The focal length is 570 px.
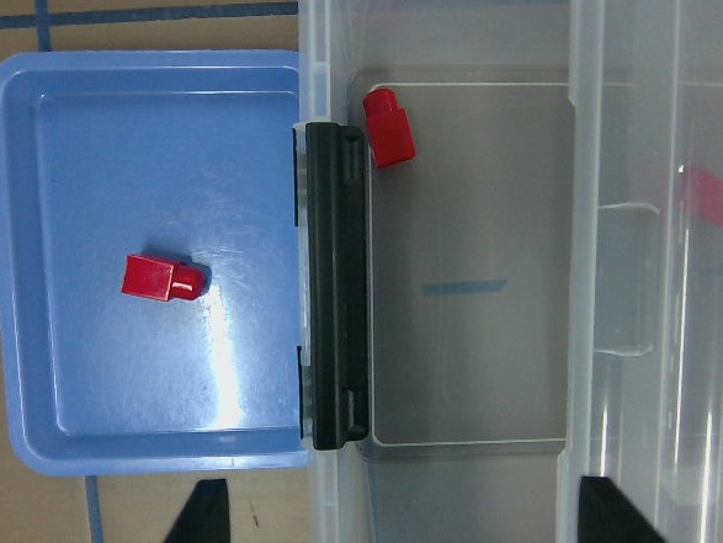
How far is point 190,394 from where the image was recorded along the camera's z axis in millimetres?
486

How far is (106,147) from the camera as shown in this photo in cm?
46.6

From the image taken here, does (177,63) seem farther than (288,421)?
No

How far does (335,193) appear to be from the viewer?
310 millimetres

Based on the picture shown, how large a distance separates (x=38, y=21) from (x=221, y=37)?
0.146m

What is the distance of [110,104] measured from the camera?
1.524 ft

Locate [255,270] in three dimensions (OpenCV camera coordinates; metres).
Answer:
(-0.089, -0.001, 0.480)

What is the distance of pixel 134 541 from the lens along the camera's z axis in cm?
49.3

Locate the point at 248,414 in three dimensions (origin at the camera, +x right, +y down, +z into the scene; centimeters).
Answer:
(-9.7, 12.3, 49.0)

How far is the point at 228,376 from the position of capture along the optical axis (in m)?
0.486

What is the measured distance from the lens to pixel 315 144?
0.999ft

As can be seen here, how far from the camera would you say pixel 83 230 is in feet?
1.543

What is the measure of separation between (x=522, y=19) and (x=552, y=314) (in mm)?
249

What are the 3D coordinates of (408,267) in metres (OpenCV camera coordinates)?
(0.040, -0.003, 0.485)

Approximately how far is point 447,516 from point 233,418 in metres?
0.209

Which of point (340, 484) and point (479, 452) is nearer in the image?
point (340, 484)

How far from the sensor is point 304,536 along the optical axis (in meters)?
0.500

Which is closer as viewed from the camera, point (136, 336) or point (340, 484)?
point (340, 484)

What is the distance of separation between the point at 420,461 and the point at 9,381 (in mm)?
344

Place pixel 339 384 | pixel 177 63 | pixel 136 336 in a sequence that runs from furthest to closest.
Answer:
pixel 136 336 → pixel 177 63 → pixel 339 384

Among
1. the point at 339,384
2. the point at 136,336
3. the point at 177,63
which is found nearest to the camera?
the point at 339,384

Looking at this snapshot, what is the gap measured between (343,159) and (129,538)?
39.4 centimetres

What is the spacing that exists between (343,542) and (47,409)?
289mm
